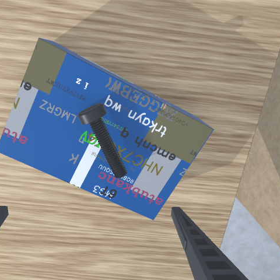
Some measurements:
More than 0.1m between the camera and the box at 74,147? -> Yes
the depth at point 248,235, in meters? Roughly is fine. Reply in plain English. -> Point 248,235 is at a depth of 1.52m.
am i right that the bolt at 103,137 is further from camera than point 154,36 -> No
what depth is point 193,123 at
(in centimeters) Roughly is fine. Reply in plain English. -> Point 193,123 has a depth from the camera of 29cm.
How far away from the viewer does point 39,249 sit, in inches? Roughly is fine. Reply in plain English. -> The distance between the lens and point 39,249 is 16in.
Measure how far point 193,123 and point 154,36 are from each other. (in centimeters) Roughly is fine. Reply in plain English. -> distance from point 193,123 to point 154,36 is roughly 12cm
